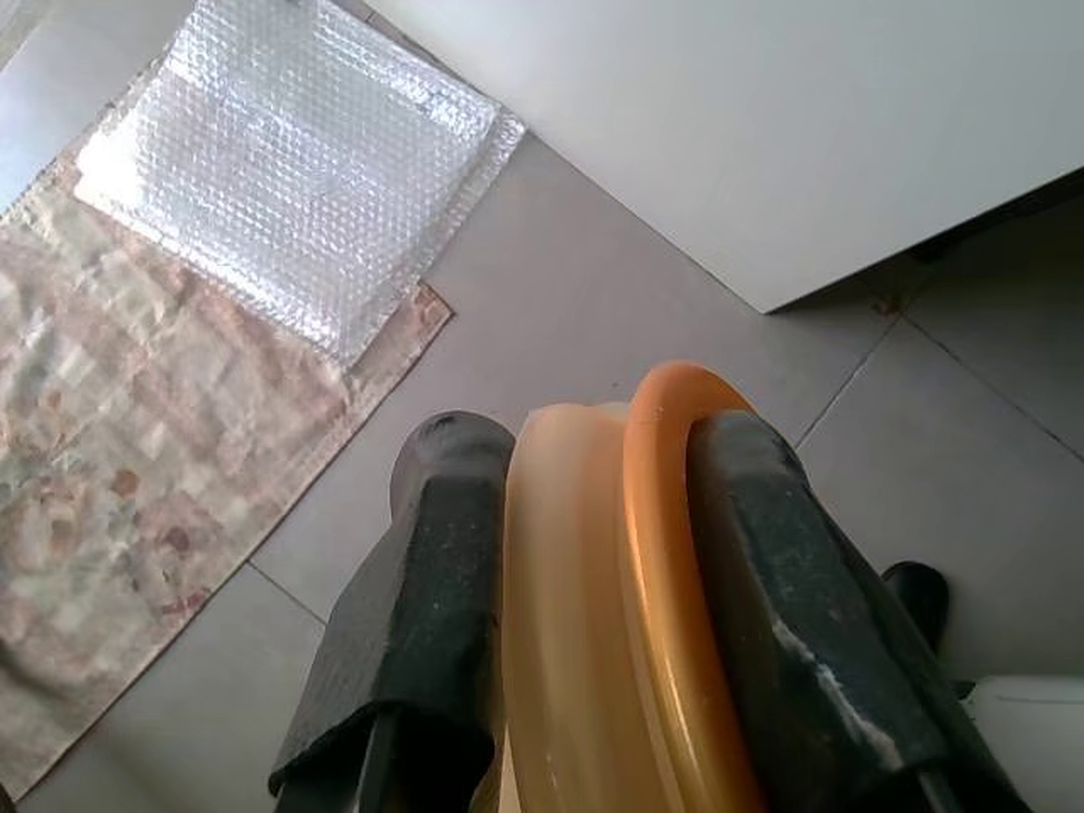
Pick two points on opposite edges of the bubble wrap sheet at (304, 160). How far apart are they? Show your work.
Real size: about 31.2 cm
Edges: (161, 67), (440, 249)
Apparent size = sqrt((440 - 161)^2 + (249 - 67)^2) = 333 px
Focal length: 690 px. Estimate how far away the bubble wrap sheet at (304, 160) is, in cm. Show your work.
Depth = focal length * real size / apparent size = 690 * 31.2 / 333 = 64.6 cm
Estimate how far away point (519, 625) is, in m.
0.074
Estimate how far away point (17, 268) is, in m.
0.642
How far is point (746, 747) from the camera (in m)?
0.062
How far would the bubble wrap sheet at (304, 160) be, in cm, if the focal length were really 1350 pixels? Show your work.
Depth = focal length * real size / apparent size = 1350 * 31.2 / 333 = 126.5 cm
